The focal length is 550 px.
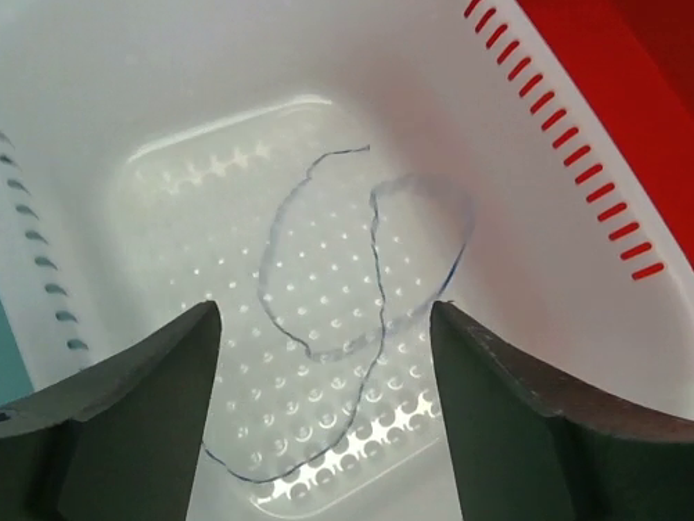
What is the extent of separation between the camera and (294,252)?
383 millimetres

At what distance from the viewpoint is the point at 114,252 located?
0.34 meters

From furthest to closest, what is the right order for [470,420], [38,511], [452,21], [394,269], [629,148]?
[629,148], [394,269], [452,21], [470,420], [38,511]

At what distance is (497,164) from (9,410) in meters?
0.32

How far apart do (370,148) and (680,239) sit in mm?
285

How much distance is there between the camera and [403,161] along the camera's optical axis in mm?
415

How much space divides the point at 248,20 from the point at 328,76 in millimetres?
87

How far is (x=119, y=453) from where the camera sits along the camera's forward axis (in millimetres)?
81

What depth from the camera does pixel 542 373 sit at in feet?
0.31

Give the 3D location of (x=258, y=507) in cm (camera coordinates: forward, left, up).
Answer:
(32.7, 5.5, -15.0)

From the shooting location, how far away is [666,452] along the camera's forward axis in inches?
1.89

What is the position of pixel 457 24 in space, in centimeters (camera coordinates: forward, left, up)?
(33.4, -6.7, 14.4)

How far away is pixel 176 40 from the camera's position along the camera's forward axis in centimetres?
31.6

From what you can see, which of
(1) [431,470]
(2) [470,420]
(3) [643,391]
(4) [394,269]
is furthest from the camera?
(4) [394,269]

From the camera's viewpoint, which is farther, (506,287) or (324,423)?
(506,287)

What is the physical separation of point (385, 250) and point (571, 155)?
0.14 m

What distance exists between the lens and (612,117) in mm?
507

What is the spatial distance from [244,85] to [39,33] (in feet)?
0.50

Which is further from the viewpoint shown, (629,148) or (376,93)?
(629,148)

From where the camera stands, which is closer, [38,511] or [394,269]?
[38,511]

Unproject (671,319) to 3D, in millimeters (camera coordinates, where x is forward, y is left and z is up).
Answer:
(280, -162, -30)

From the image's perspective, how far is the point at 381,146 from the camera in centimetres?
42.2

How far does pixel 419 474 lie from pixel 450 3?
0.30 metres
